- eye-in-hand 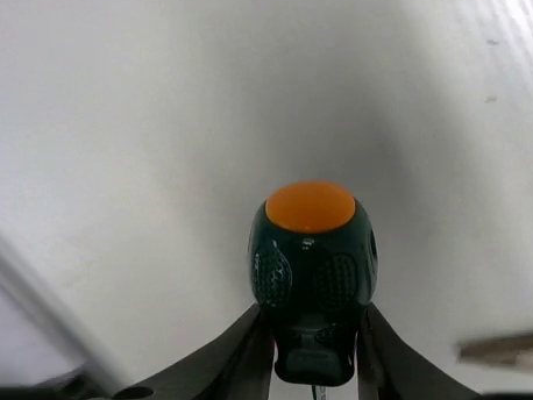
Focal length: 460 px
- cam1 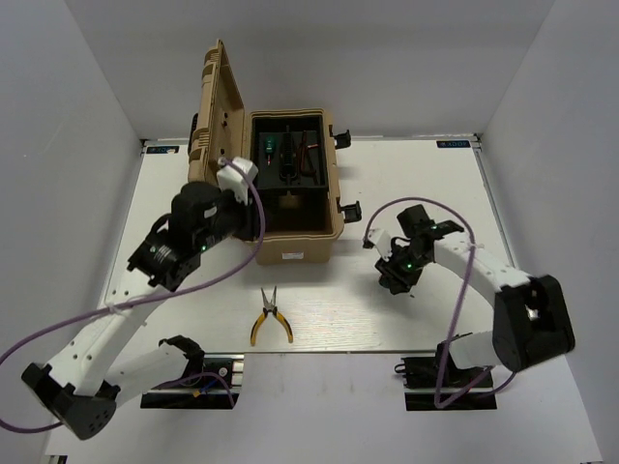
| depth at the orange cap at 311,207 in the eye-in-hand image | 0.109 m |
